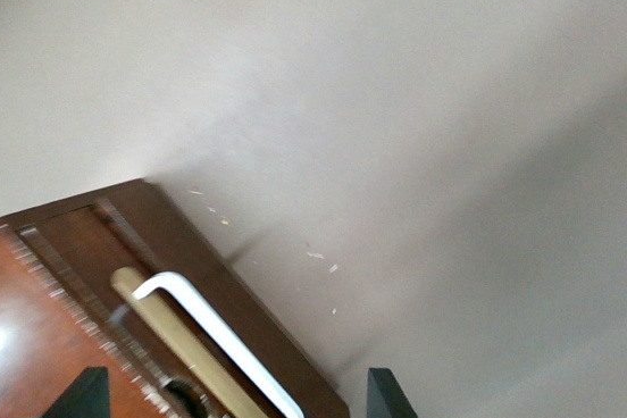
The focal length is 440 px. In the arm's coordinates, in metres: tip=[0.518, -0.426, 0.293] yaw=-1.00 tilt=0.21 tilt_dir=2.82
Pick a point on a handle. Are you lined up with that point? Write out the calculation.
Handle: at (232, 342)
Spot straight below the gripper: (304, 210)
Error right in the image: about -0.039 m
Error up in the image: about -0.064 m
Image right, in the arm's axes = (cos(yaw), sin(yaw)) = (cos(-1.00), sin(-1.00)) = (0.540, -0.841)
Image up, in the arm's axes = (-sin(yaw), cos(yaw)) = (0.841, 0.540)
Move = error right * image right + error up * image up = -0.039 * (0.540, -0.841) + (-0.064) * (0.841, 0.540) = (-0.075, -0.002) m
Goal = tip + move = (0.518, -0.426) + (-0.075, -0.002) = (0.443, -0.428) m
Length of the move = sqrt((-0.075)^2 + (-0.002)^2) = 0.075 m
Lined up (within 0.02 m)? 0.075 >= 0.02, so no
